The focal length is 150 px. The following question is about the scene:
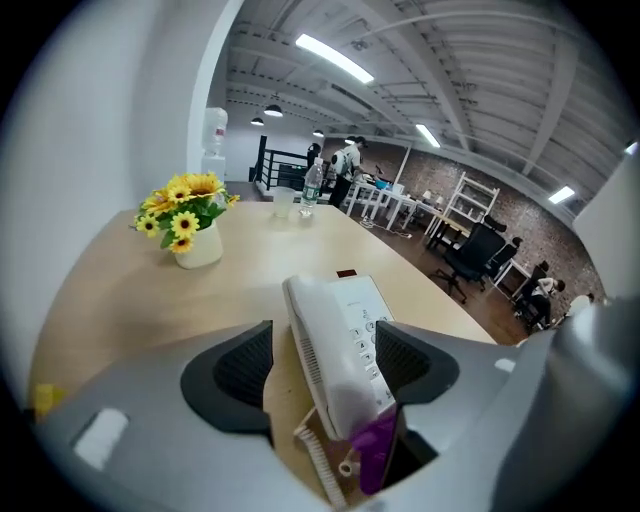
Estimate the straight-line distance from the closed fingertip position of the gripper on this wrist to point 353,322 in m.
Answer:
0.103

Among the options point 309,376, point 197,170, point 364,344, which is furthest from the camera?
point 197,170

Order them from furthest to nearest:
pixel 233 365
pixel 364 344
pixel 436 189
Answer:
1. pixel 436 189
2. pixel 364 344
3. pixel 233 365

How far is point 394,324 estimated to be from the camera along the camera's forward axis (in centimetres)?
7.5

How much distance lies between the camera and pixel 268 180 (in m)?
2.931

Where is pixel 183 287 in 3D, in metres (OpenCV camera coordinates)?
(-0.245, 0.062, 0.209)

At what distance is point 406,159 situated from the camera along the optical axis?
433.0cm

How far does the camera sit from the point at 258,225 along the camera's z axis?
45.3 centimetres

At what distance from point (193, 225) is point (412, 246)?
11.544 feet

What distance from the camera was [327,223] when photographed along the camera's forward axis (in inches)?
23.73

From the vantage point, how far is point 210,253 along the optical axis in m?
0.264

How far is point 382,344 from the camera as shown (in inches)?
3.04

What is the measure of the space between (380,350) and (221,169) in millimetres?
1743

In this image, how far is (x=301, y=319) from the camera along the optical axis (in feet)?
0.524

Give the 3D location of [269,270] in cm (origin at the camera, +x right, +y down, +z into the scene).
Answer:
(-11.1, 3.8, 30.7)

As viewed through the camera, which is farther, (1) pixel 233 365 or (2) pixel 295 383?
(2) pixel 295 383

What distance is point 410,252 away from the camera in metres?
2.661

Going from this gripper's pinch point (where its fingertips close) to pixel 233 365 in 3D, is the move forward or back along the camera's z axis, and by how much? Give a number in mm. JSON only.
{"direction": "back", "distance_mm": 59}

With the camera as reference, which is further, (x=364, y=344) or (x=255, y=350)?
(x=364, y=344)

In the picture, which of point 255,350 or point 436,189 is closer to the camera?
point 255,350

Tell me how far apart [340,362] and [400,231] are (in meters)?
4.011

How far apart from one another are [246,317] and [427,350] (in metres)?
0.236

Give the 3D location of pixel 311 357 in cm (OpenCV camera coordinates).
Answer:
(-1.1, 11.1, 14.0)

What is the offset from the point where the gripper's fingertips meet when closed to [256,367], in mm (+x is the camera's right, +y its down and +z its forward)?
(-43, 9, -44)

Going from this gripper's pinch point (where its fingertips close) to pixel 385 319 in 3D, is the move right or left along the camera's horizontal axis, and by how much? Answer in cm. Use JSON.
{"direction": "right", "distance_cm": 9.1}

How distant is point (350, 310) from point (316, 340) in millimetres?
80

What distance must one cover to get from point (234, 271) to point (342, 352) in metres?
0.249
